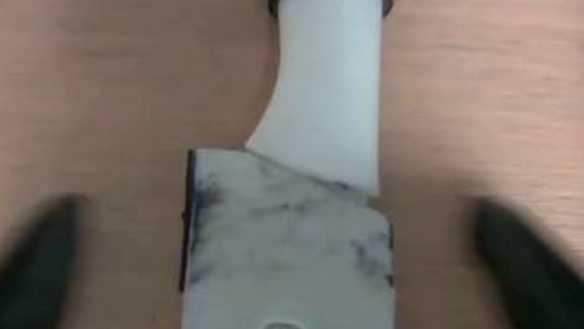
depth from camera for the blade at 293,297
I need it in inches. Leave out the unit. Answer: 5.0
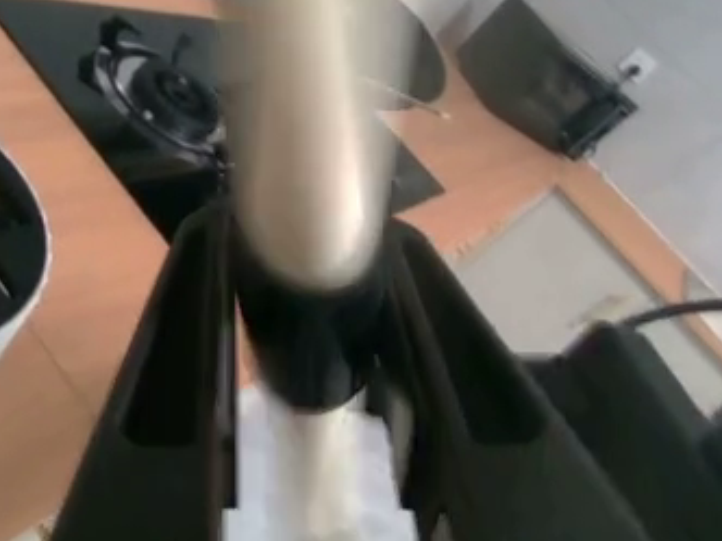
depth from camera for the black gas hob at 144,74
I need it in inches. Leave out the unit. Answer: 30.7
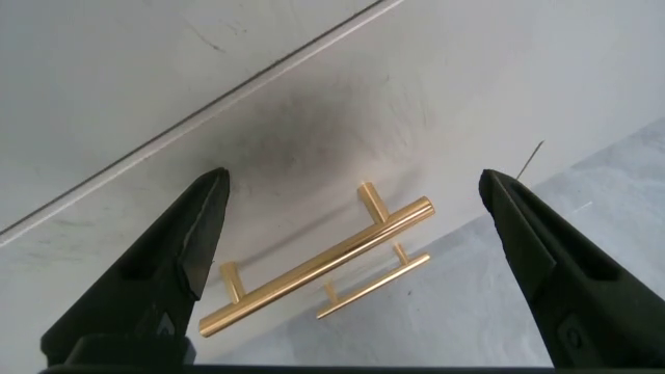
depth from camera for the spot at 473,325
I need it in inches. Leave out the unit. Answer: 22.5
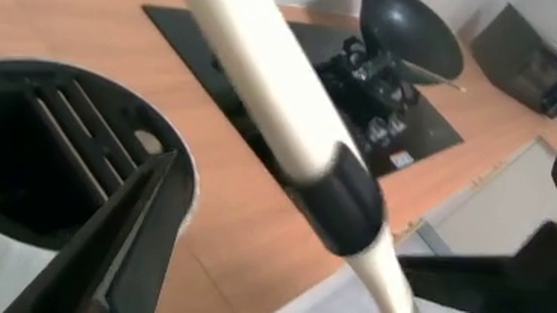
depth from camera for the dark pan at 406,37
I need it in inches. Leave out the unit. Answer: 47.9
